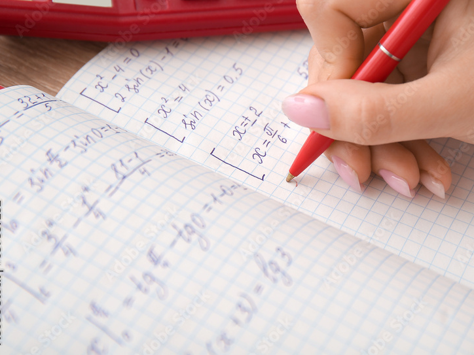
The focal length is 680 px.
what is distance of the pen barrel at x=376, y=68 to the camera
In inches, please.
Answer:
7.4 inches.
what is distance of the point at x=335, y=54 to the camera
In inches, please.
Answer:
7.9 inches.
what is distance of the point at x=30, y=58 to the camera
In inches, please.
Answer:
8.7 inches.
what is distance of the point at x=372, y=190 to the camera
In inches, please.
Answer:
7.9 inches.
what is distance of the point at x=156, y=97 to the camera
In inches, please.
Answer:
8.6 inches.
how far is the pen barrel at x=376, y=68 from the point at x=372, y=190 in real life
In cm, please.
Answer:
3.7 centimetres.
